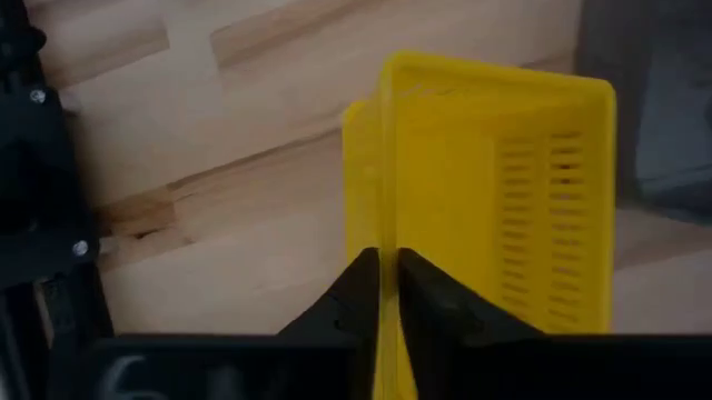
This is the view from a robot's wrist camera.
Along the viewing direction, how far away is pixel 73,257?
In camera coordinates, pixel 73,257 has a depth of 23.0 cm.
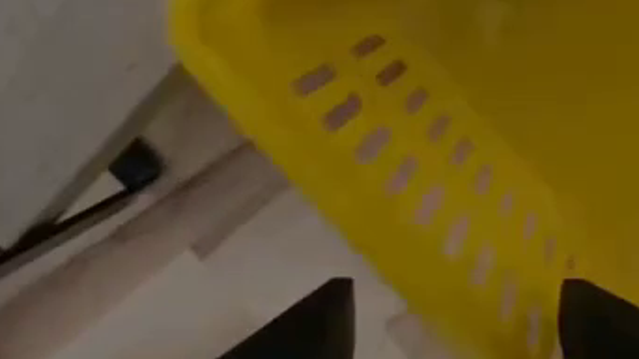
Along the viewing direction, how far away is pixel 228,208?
In camera coordinates, pixel 228,208 has a depth of 15.3 cm.
